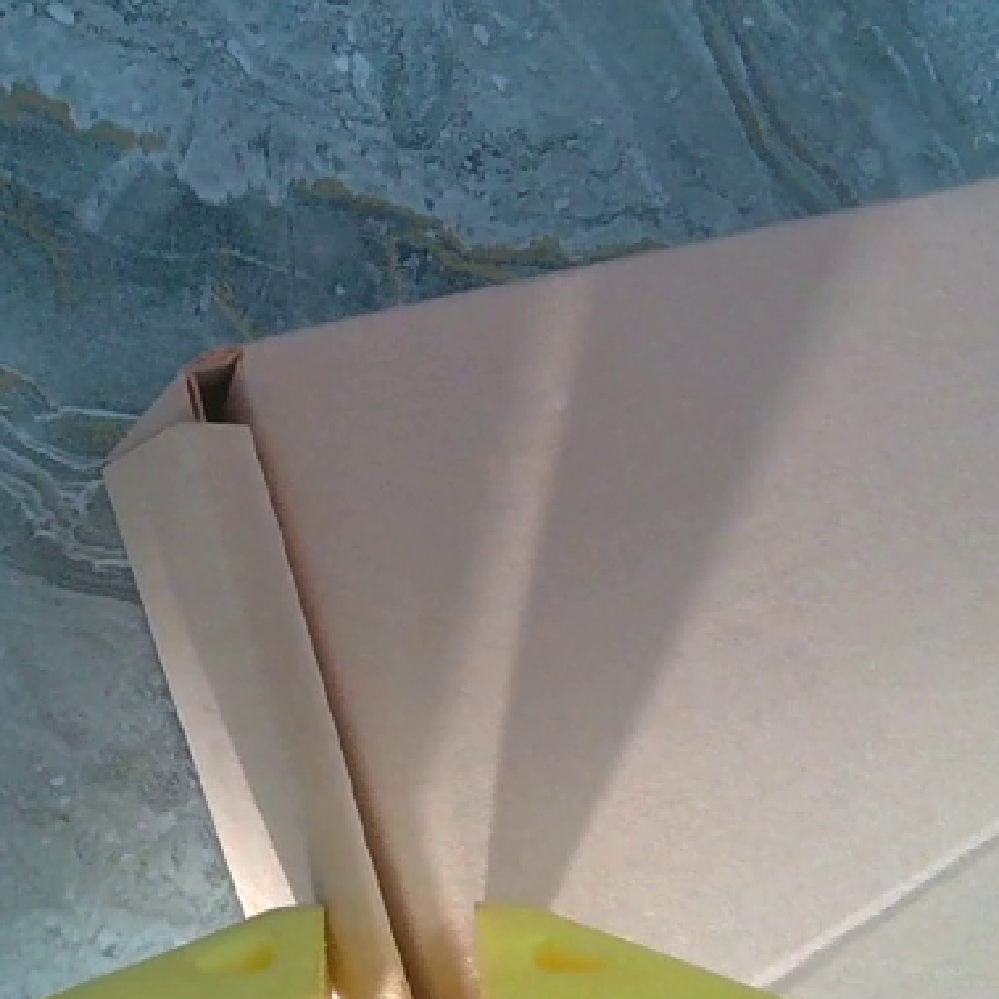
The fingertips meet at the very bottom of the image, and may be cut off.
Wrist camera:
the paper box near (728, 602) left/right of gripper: right
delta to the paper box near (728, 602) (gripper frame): 0.034 m to the right, 0.024 m up, 0.026 m forward
